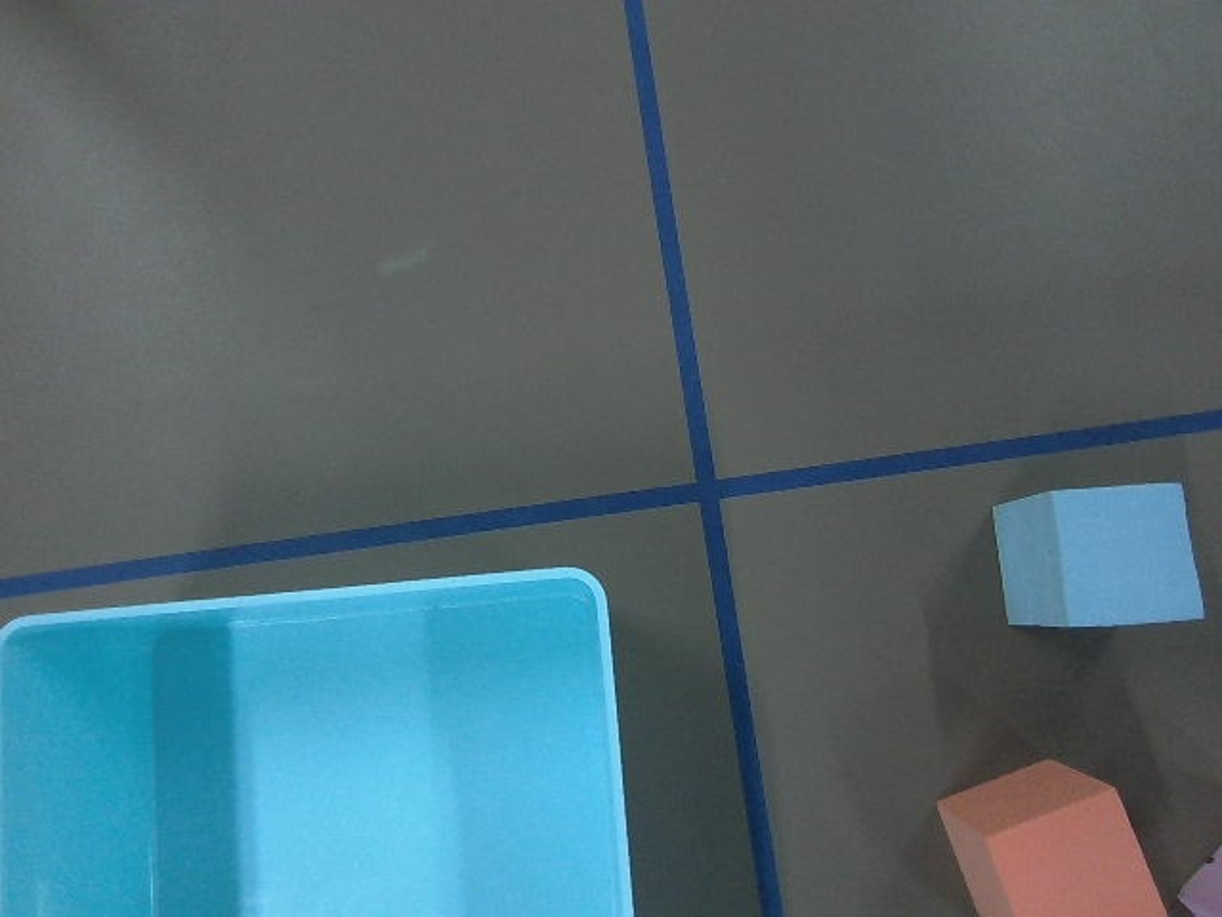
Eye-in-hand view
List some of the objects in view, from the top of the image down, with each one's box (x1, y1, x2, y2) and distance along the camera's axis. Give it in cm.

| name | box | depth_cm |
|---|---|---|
| light blue cube | [993, 483, 1203, 627] | 38.7 |
| blue plastic bin | [0, 569, 632, 917] | 43.5 |
| orange block | [938, 760, 1167, 917] | 37.1 |

